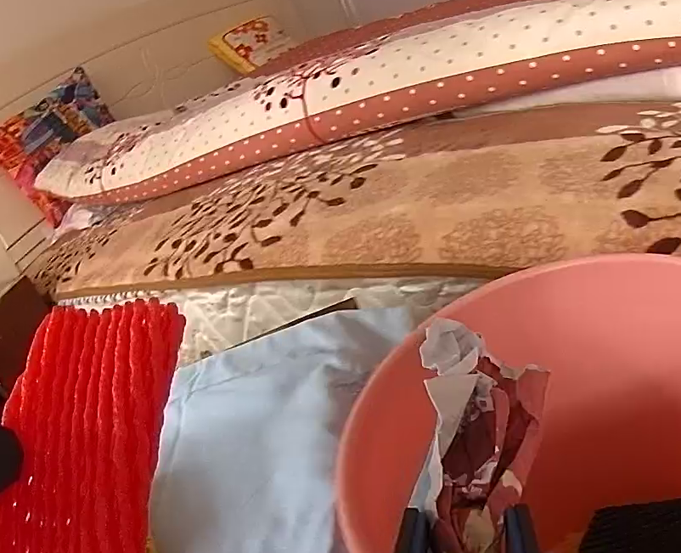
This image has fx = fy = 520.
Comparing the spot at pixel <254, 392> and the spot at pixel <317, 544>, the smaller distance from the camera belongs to the spot at pixel <317, 544>.
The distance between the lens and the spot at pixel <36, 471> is 128 mm.
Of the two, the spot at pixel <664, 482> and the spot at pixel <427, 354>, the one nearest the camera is the spot at pixel <427, 354>.
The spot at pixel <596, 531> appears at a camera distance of 303 mm.
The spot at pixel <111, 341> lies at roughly 155 mm from the camera.
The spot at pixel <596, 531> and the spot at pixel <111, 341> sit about 332 mm from each other.
